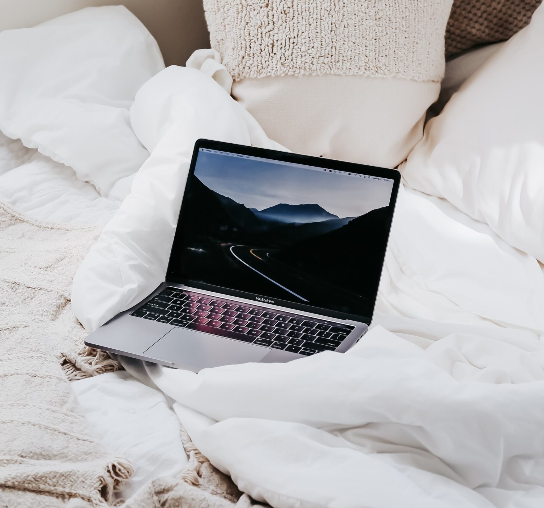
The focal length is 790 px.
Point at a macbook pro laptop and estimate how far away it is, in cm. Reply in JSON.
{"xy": [263, 261], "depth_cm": 107.9}
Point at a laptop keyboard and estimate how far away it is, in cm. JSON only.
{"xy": [243, 321], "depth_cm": 102.7}
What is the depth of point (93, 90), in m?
1.48
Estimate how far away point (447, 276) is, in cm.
112.4
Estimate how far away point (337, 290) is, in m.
1.05
